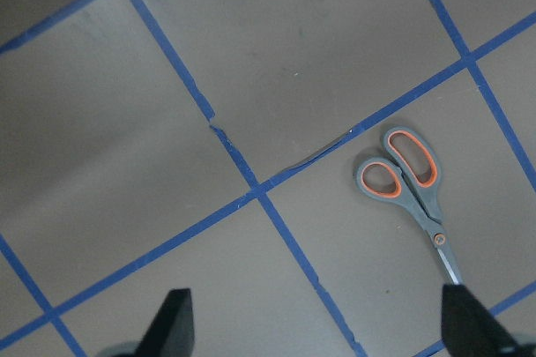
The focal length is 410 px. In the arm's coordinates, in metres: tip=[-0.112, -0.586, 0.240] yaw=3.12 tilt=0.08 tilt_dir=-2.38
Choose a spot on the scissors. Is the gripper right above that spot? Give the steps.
Scissors: pixel (414, 193)
Spot straight below the gripper: (284, 194)
Gap right in the picture ~ 0.128 m
Gap up in the picture ~ -0.001 m
Picture right, in the arm's axes = (cos(yaw), sin(yaw)) = (cos(3.12), sin(3.12)) = (-1.000, 0.022)
Picture up, in the arm's axes = (-sin(yaw), cos(yaw)) = (-0.022, -1.000)
Move = gap right * picture right + gap up * picture up = 0.128 * (-1.000, 0.022) + (-0.001) * (-0.022, -1.000) = (-0.128, 0.004) m
Goal = tip + move = (-0.112, -0.586) + (-0.128, 0.004) = (-0.240, -0.582) m
Length of the move = sqrt((-0.128)**2 + 0.004**2) = 0.128 m
Lined up (within 0.02 m)? 0.128 >= 0.02, so no
